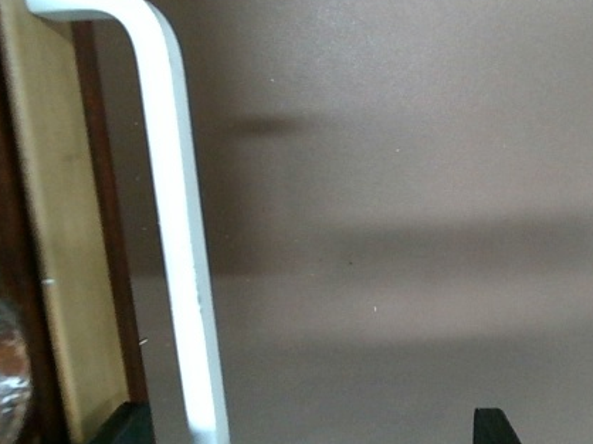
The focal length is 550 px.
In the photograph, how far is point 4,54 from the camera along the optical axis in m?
0.126

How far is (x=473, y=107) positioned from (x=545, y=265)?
0.296 feet

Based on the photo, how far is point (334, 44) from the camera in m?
0.269

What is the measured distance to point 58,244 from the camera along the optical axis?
136 mm

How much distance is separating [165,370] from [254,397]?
5.2 cm

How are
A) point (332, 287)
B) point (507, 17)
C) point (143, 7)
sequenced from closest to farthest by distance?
point (143, 7) < point (507, 17) < point (332, 287)

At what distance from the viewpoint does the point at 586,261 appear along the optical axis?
27.1 cm

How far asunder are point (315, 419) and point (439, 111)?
0.180 meters

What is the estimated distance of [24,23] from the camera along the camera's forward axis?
0.130 m

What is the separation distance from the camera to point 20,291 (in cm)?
12.7

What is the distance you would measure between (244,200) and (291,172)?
29mm

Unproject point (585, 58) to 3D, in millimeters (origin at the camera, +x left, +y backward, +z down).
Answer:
(-140, -252, -79)

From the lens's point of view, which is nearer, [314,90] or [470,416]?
[314,90]

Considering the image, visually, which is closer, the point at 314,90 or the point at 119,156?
the point at 314,90

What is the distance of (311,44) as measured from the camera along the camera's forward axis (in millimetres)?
271

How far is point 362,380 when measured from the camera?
11.83 inches

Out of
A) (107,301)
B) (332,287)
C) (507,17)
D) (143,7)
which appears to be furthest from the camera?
(332,287)

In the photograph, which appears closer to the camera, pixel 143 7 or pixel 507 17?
pixel 143 7

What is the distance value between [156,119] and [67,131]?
1.00 inches

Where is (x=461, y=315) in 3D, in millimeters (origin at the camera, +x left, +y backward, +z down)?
(-88, -286, 50)

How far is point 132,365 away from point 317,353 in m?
0.149

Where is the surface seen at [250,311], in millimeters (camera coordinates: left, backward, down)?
(24, -302, 48)

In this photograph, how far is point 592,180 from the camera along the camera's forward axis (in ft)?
0.862
